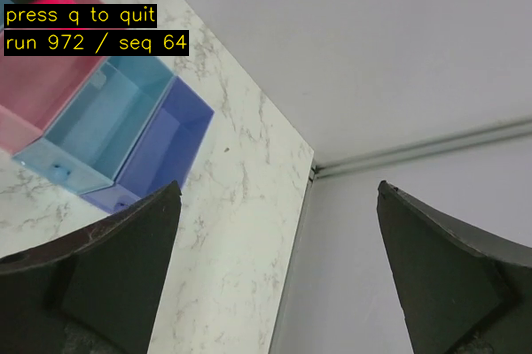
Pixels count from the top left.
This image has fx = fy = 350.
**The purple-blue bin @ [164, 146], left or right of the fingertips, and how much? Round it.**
The arm's lateral step to align the jaws with the purple-blue bin @ [164, 146] is 0.16 m to the left.

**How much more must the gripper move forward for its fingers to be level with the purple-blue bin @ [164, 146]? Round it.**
Along the tool axis, the purple-blue bin @ [164, 146] sits beyond the tool tip by 0.23 m.

